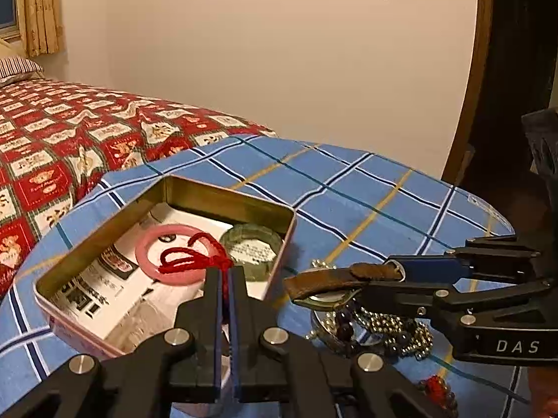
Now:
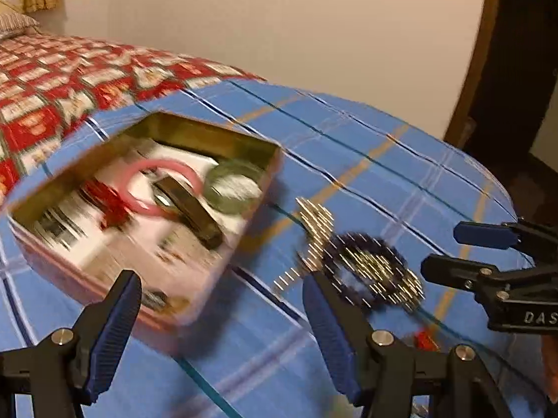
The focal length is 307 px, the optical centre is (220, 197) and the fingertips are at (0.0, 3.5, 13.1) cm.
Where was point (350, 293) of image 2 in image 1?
[365, 350]
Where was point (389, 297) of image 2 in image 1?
[399, 348]
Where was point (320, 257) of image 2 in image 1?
[336, 318]
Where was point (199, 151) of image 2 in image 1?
[213, 215]
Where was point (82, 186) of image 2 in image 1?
[102, 255]
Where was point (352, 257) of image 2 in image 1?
[366, 314]
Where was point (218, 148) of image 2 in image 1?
[231, 212]
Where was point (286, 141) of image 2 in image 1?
[295, 198]
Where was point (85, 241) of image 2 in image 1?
[108, 309]
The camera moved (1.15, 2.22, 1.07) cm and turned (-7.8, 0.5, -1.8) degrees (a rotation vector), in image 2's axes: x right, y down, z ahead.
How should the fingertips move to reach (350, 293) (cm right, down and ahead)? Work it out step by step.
In image 1: (365, 350)
Lens distortion: too large to triangulate
Estimated depth ≈ 19.3 cm
Right of the camera ≈ 9.1 cm
Down from the camera ≈ 6.8 cm
From the fingertips = (right, down, depth) − fingertips = (9.1, 6.8, 19.3) − (0.0, 3.5, 13.1) = (9.1, 3.3, 6.2) cm
Between the fingers? no
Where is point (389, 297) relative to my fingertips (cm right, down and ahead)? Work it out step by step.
In image 1: (399, 348)
Lens distortion: too large to triangulate
Estimated depth ≈ 19.2 cm
Right of the camera ≈ 12.4 cm
Down from the camera ≈ 7.4 cm
From the fingertips = (right, down, depth) − fingertips = (12.4, 7.4, 19.2) − (0.0, 3.5, 13.1) = (12.4, 3.9, 6.1) cm
Between the fingers? no
